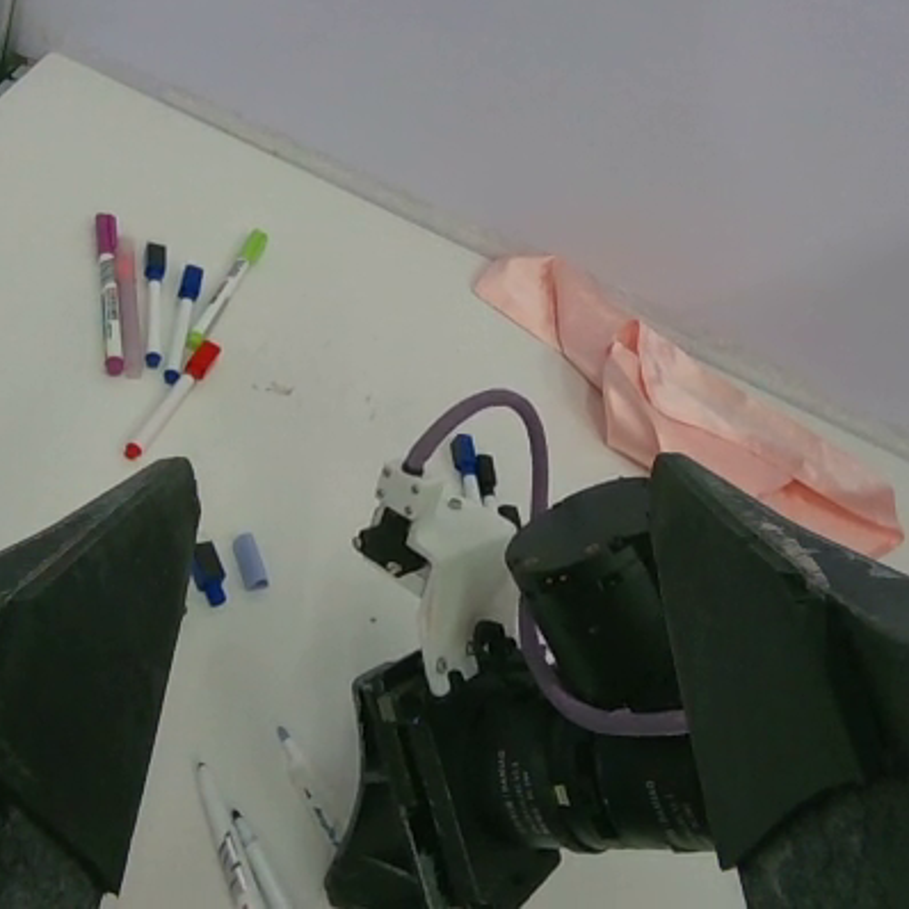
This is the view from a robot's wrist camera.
Dragging the blue cap at pixel column 245, row 549 to the left in the image: toward the centre or away from the centre? away from the centre
Is nudging the pen at pixel column 266, row 873 to the left in the camera frame the way to close the gap between it and the gripper? no
If you spun the picture half a turn, which of the pen at pixel column 266, row 873 or the blue cap at pixel column 245, row 549 would sit lower in the frame? the blue cap
Which side of the pen at pixel column 266, row 873 is its near side to the gripper, left or right, as the camera sees it? right
